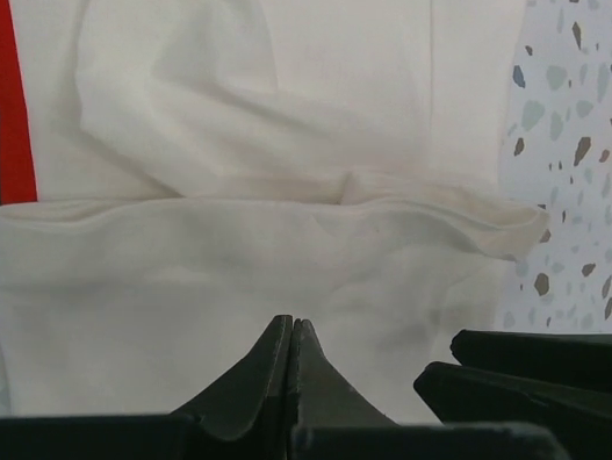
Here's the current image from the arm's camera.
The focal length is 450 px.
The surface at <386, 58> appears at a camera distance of 0.223 m.
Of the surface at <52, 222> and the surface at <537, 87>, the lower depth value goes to the surface at <52, 222>.
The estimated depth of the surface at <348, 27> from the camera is 0.214 m.
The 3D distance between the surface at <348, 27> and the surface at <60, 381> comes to 0.195 m.
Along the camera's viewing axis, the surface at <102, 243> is 0.162 m out.
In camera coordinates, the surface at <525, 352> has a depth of 0.180 m.
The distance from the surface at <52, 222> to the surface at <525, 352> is 0.184 m.
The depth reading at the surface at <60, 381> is 0.173 m.
